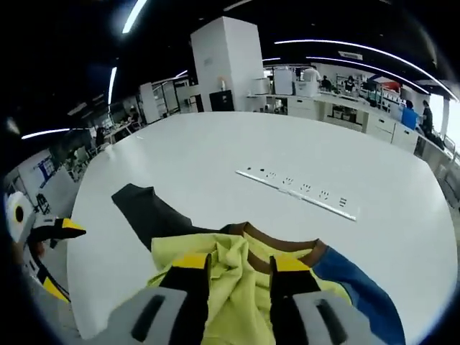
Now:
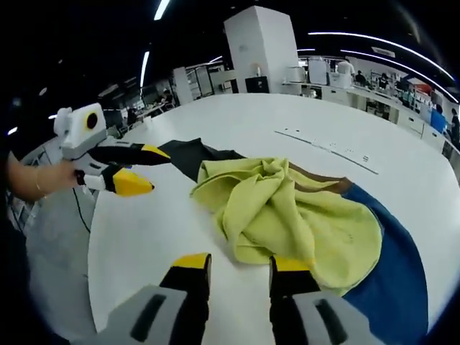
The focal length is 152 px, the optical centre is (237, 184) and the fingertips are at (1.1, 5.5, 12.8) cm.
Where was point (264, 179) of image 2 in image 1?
[220, 277]
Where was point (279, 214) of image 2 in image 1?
[239, 316]
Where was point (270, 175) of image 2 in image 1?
[227, 268]
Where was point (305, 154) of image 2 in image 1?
[271, 205]
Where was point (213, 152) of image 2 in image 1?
[166, 212]
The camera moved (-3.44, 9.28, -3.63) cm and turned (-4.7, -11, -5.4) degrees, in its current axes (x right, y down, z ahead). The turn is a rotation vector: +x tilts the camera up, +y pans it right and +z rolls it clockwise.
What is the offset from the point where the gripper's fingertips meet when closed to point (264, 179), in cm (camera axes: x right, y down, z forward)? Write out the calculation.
Match in image 1: (220, 277)
Lens distortion: too large to triangulate
Depth by eye ≈ 17.7 cm
Right of the camera ≈ 3.3 cm
Down from the camera ≈ -0.6 cm
Offset = (right, down, depth) - fingertips = (3.3, -0.6, 17.7) - (1.1, 5.5, 12.8) = (2.2, -6.1, 4.9) cm
Between the fingers? no
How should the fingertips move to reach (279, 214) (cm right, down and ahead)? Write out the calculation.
Match in image 1: (239, 316)
Lens distortion: too large to triangulate
Depth by eye ≈ 15.4 cm
Right of the camera ≈ 4.4 cm
Down from the camera ≈ 3.1 cm
Offset = (right, down, depth) - fingertips = (4.4, 3.1, 15.4) - (1.1, 5.5, 12.8) = (3.3, -2.4, 2.6) cm
Between the fingers? no
